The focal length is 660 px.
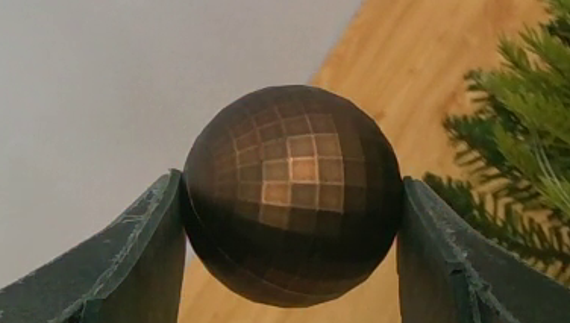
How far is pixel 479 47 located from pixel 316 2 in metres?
0.16

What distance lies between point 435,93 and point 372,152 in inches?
19.31

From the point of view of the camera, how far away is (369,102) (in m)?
0.63

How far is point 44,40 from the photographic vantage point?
43.5 centimetres

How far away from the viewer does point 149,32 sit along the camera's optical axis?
49.7cm

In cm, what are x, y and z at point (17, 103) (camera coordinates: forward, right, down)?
(43.9, -17.9, -3.9)

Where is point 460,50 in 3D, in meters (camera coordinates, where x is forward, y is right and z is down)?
(0.616, 0.167, -0.106)

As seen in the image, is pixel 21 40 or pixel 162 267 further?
pixel 21 40

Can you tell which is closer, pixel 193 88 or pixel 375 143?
pixel 375 143

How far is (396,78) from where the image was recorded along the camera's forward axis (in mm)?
630

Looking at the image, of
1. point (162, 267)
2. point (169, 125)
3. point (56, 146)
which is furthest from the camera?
point (169, 125)

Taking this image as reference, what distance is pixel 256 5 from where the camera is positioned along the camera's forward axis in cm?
57.1

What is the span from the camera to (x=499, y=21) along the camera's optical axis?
61.2cm

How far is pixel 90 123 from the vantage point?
488 mm

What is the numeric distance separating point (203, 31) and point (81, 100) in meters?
0.12

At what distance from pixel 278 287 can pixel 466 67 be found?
1.695 ft

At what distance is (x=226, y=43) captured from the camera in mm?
563

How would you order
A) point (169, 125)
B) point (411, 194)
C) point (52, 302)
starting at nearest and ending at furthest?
1. point (52, 302)
2. point (411, 194)
3. point (169, 125)

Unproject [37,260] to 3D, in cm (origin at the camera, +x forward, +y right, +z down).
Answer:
(49.8, -18.5, 7.3)

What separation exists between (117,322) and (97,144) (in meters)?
0.44

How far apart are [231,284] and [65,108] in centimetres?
36.9

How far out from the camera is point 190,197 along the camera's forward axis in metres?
0.13

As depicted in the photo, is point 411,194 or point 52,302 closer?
point 52,302
